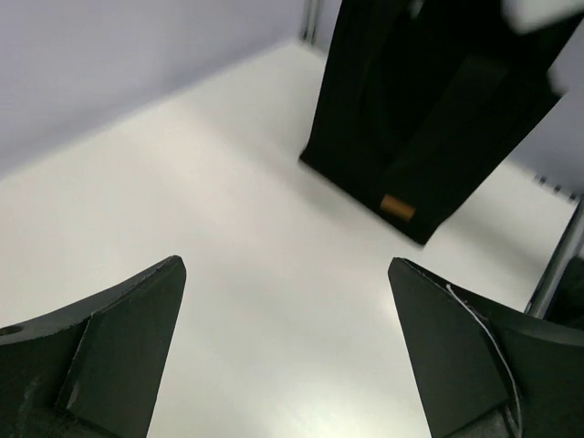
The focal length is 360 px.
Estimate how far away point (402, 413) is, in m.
0.409
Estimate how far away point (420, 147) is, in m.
0.424
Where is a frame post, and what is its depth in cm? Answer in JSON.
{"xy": [557, 274], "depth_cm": 54.5}
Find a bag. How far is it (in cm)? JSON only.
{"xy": [429, 109], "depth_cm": 38.4}
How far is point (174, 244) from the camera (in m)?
0.501
